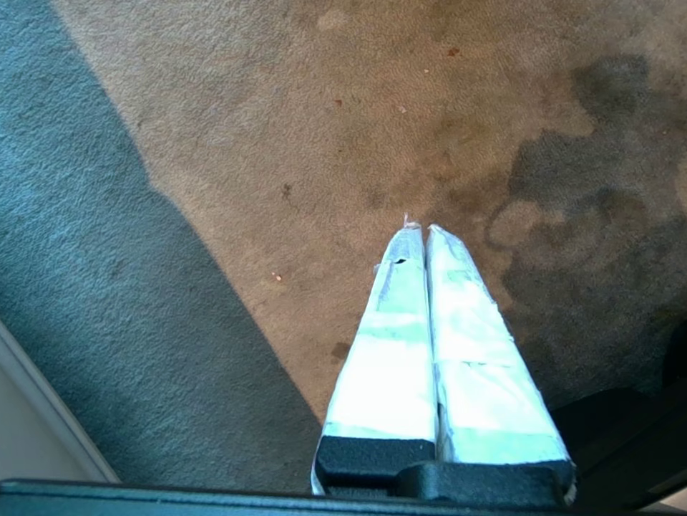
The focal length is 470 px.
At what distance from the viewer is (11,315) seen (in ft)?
1.846

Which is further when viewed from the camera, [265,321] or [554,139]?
[265,321]

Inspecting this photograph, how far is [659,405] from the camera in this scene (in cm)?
37.0

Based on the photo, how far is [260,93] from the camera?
47.8cm

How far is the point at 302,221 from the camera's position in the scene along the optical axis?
502 mm

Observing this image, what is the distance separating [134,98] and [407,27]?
0.930ft

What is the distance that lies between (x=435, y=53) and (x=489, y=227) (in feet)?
0.597

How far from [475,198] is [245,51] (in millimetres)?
274

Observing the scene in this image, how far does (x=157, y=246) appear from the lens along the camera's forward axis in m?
0.525

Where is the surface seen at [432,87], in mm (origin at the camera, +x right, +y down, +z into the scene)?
(89, -169, 458)

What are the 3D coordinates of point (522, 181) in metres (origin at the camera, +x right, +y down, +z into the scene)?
(0.185, -0.078, 0.468)

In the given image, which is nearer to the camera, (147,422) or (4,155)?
(4,155)

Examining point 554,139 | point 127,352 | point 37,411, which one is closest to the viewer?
point 37,411

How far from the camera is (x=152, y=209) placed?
0.516 m

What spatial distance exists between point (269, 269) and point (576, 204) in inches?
13.13

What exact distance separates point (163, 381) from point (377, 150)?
14.35 inches

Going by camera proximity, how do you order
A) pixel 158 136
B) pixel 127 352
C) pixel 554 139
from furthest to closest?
pixel 127 352 > pixel 158 136 > pixel 554 139

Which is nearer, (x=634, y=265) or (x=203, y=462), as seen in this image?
(x=634, y=265)

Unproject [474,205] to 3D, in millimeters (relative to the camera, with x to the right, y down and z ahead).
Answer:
(138, -55, 479)

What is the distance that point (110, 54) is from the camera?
485 mm

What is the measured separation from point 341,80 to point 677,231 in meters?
0.381

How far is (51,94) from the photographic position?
19.73 inches

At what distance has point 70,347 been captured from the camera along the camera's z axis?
56.4cm
